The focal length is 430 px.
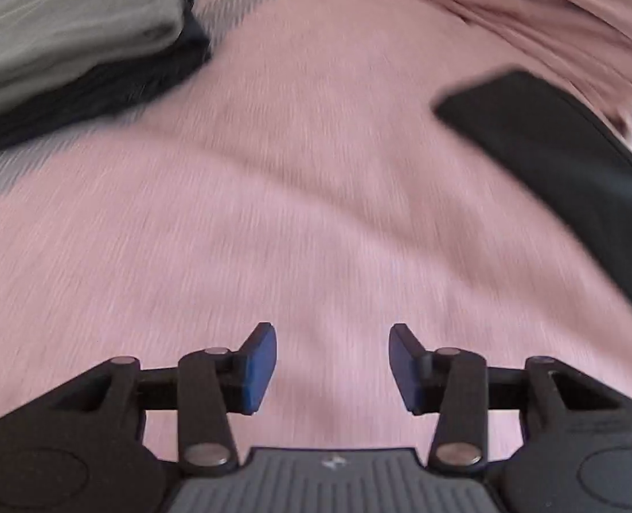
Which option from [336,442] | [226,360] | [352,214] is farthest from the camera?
[352,214]

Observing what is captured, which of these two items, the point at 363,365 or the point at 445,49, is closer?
the point at 363,365

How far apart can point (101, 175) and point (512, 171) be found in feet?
0.966

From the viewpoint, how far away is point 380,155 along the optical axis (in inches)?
11.52

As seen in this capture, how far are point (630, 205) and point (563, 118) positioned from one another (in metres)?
0.098

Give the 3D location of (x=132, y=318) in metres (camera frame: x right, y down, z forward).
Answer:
(-0.098, 0.034, 0.213)

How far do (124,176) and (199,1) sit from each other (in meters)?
0.236

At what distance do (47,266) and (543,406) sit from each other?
0.249m

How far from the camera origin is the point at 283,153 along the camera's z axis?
0.290 m

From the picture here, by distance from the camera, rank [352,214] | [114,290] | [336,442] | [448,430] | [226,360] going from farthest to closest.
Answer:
[352,214], [114,290], [336,442], [226,360], [448,430]

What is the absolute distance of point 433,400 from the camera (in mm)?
96

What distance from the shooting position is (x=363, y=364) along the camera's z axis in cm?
21.5

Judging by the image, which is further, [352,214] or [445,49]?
[445,49]

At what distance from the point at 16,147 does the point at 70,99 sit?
5.8cm

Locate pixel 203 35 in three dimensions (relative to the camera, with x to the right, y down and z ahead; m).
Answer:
(-0.094, -0.178, 0.307)

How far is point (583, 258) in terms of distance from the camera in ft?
0.847

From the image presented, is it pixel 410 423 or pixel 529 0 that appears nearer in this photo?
pixel 410 423

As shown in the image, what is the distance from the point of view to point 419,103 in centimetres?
31.9

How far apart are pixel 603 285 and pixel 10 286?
380mm

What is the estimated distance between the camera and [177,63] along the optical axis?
0.307 metres

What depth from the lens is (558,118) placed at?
1.047ft

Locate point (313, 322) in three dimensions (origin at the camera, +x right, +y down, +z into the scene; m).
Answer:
(-0.001, 0.035, 0.228)

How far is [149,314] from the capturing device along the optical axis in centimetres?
21.6
